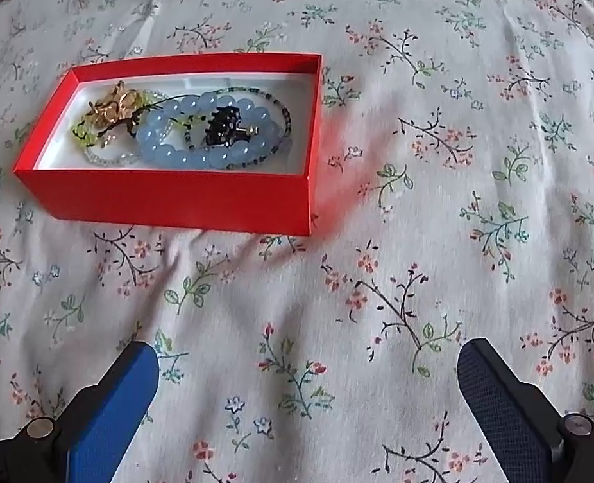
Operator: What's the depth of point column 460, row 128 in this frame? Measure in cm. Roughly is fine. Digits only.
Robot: 25
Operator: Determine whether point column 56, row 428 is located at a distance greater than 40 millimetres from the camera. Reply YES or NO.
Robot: YES.
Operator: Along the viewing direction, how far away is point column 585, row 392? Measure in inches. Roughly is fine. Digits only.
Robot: 7
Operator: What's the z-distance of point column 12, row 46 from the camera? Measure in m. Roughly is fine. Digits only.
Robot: 0.35
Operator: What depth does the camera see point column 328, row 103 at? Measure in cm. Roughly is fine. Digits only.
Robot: 27
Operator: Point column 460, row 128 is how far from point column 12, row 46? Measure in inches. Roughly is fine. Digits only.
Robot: 20
